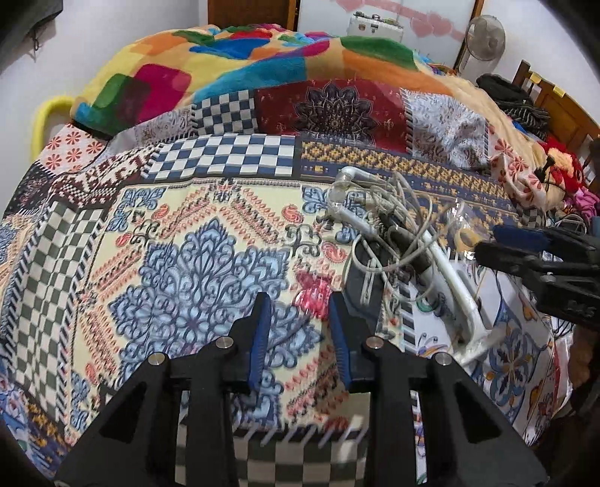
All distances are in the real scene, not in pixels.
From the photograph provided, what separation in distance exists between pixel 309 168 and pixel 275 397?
169 mm

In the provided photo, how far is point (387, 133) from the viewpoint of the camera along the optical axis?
0.275m

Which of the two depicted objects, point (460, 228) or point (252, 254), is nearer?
point (252, 254)

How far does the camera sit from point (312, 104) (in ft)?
0.891

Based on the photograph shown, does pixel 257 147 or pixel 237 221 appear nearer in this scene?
pixel 237 221

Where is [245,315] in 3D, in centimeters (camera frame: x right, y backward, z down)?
(-3.1, -12.2, 4.1)

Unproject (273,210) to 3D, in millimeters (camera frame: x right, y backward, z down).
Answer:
(-19, -161, -22)

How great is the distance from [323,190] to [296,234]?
0.151 feet

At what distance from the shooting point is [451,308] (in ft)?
0.406

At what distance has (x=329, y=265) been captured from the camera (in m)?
0.142

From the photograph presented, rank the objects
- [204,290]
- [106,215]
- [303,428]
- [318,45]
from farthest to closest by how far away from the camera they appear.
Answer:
1. [318,45]
2. [106,215]
3. [204,290]
4. [303,428]

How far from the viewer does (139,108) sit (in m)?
0.288

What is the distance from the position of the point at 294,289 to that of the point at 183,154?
17.2 centimetres

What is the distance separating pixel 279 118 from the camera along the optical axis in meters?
0.283

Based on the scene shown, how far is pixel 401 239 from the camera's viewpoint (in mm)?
142

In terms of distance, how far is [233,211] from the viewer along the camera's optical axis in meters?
0.159

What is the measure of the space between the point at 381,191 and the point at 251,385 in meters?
0.159
